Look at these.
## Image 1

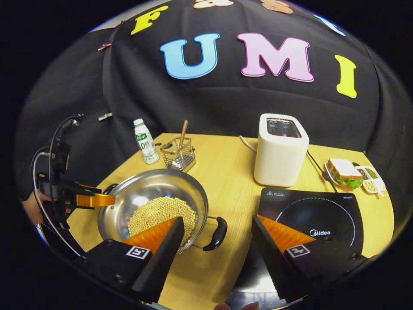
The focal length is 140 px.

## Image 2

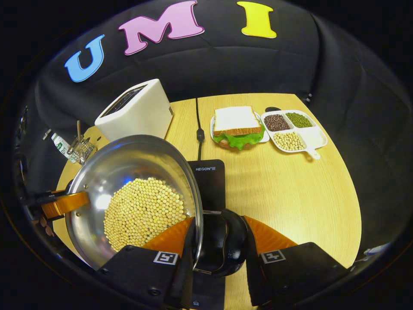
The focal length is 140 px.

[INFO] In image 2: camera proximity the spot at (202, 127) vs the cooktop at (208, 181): the cooktop at (208, 181)
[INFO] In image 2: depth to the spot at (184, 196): 18.4 centimeters
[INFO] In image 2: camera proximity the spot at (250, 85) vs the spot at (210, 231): the spot at (210, 231)
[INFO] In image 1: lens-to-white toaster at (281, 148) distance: 28.3 centimeters
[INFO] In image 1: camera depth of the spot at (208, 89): 65.3 centimeters
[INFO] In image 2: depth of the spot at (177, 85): 57.0 centimeters
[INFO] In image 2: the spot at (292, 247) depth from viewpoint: 5.6 centimeters
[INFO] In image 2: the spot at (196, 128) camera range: 39.1 centimeters
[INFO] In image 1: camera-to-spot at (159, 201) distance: 33.0 centimeters
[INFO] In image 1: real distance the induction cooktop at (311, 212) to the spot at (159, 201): 36.2 centimeters
